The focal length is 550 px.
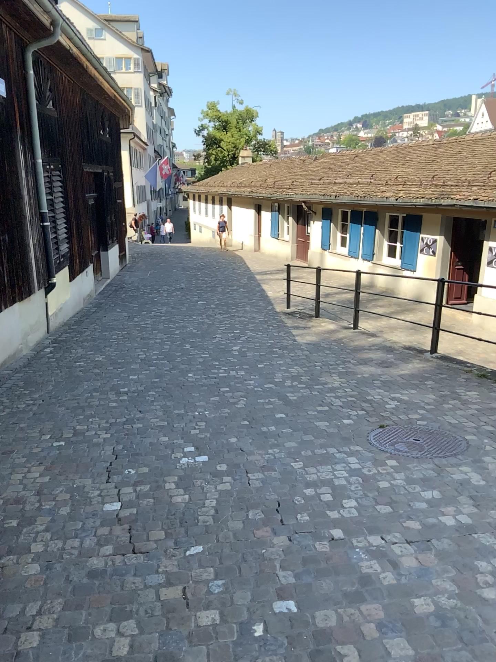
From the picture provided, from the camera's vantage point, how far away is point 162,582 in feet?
8.35

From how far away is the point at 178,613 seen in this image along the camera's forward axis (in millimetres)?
2328

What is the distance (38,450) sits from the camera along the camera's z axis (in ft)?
13.8

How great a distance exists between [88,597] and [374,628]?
48.8 inches

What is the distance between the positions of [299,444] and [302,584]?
169 cm

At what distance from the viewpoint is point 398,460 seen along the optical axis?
381 centimetres

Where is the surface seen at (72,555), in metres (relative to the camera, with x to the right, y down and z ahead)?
(-0.89, 1.14, 2.77)

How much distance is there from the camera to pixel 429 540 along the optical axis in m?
2.80

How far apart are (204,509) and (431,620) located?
4.61ft

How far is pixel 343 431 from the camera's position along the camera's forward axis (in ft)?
14.4

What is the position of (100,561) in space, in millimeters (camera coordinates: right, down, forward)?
(-730, 1142, 2717)

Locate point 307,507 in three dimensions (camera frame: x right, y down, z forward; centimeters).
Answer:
(34, 103, 319)

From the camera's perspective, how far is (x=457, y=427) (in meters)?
4.39

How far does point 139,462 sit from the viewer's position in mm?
3895

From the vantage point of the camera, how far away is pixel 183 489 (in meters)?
3.48
